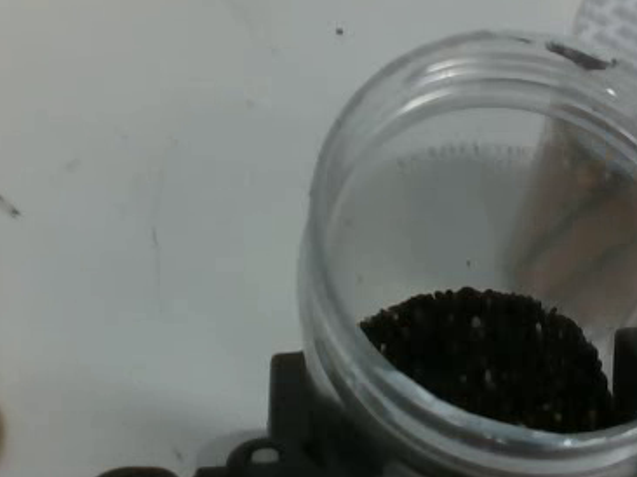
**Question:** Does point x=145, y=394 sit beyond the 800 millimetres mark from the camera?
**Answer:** No

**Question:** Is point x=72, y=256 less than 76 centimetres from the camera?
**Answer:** Yes

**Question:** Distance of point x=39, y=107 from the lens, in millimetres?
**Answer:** 428

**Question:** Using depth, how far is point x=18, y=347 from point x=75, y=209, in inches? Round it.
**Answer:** 2

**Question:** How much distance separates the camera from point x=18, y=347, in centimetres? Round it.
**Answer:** 37

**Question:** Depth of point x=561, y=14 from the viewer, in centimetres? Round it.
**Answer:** 46

